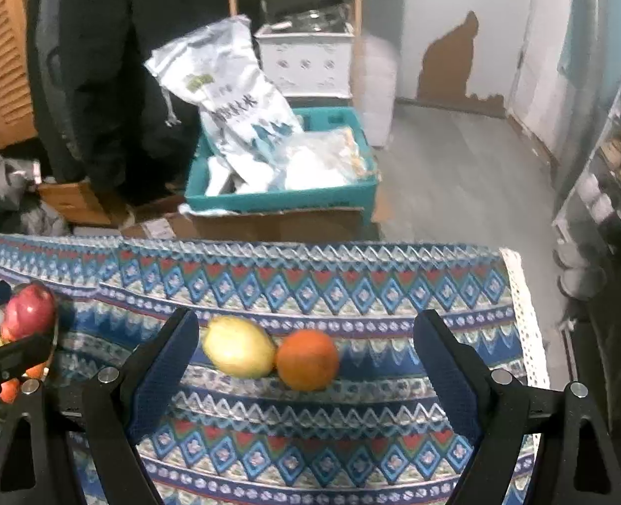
Operator: depth of point column 285, row 169
Use inches.
Robot: 21.8
Operator: If you measured straight from the patterned cloth at column 319, row 287 to the pear at column 237, row 346 with a ruler, what would you get (inches)?
Robot: 5.3
Operator: which one is more distant the teal crate at column 284, row 199 or the pear at column 237, row 346
Robot: teal crate
Operator: Depth-wise, which is further back, the patterned cloth at column 319, row 287 or point column 547, row 154?
Robot: point column 547, row 154
Operator: quick check: point column 200, row 72 or point column 502, row 277 closer to cam?
Robot: point column 502, row 277
